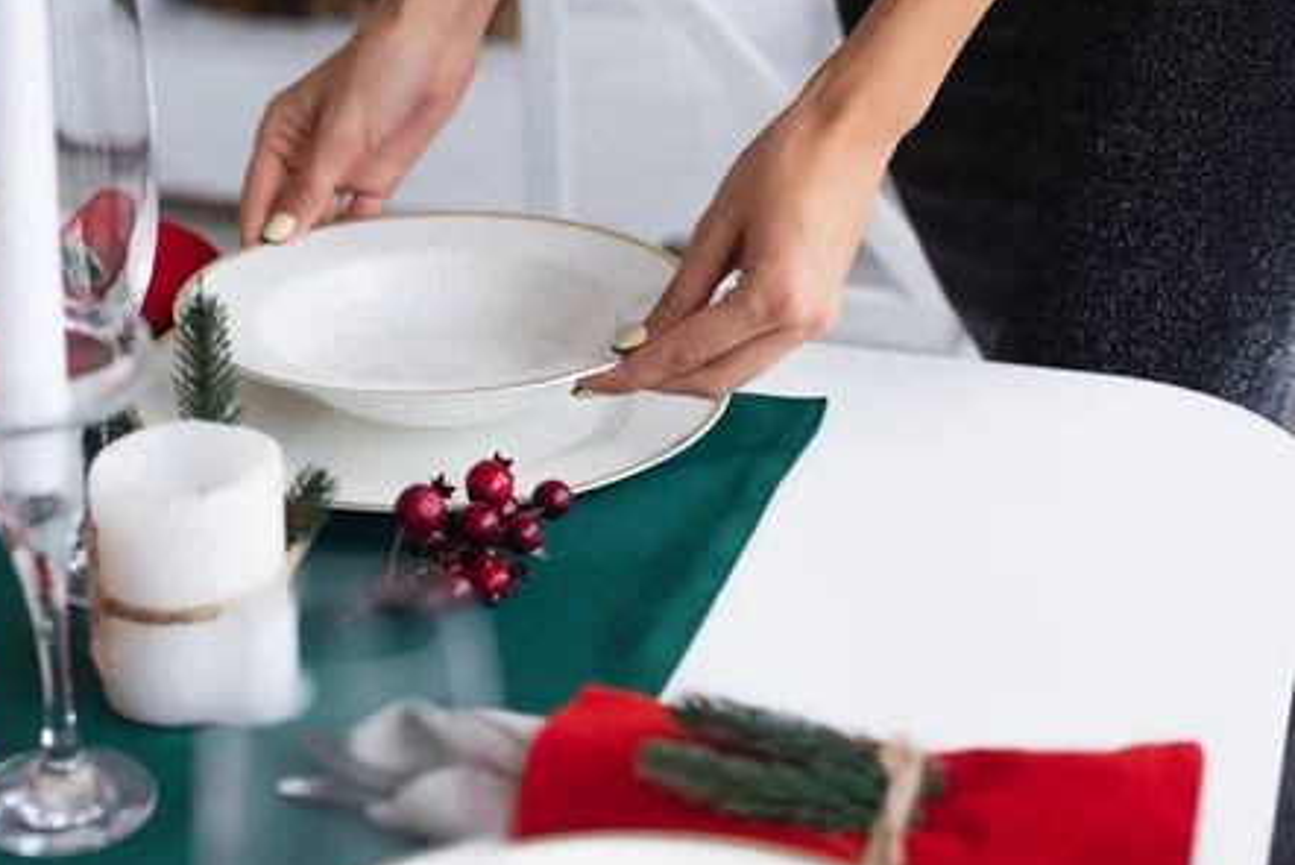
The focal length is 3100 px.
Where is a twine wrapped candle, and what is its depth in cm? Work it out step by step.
Location: (194, 576)
Edges: (177, 423), (209, 722)
Span in the image = √((209 - 177)² + (722 - 423)²) = 301 px
True span ≈ 10.8 cm
Distance = focal length × true span / span in the image = 3100 × 10.8 / 301 = 111.2 cm
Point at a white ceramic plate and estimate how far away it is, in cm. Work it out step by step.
Location: (455, 450)
Edges: (145, 420), (695, 438)
Span in the image = √((695 - 145)² + (438 - 420)²) = 550 px
True span ≈ 24.1 cm
Distance = focal length × true span / span in the image = 3100 × 24.1 / 550 = 135.8 cm
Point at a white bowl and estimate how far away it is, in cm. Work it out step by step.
Location: (438, 315)
Edges: (180, 309), (660, 291)
Span in the image = √((660 - 180)² + (309 - 291)²) = 480 px
True span ≈ 22.7 cm
Distance = focal length × true span / span in the image = 3100 × 22.7 / 480 = 146.6 cm
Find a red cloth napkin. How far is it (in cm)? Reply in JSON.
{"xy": [965, 848], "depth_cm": 103.4}
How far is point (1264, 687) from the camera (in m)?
1.172
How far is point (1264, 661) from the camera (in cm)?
119.0
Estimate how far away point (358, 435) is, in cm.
136.5
